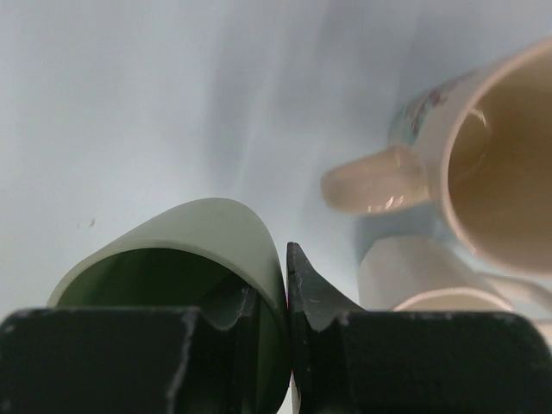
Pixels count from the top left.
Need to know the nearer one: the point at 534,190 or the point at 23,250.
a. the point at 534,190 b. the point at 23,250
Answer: a.
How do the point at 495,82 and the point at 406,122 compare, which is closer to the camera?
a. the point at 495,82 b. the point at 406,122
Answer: a.
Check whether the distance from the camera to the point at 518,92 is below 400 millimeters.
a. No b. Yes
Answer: b.
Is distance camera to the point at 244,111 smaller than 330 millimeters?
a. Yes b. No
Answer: a.
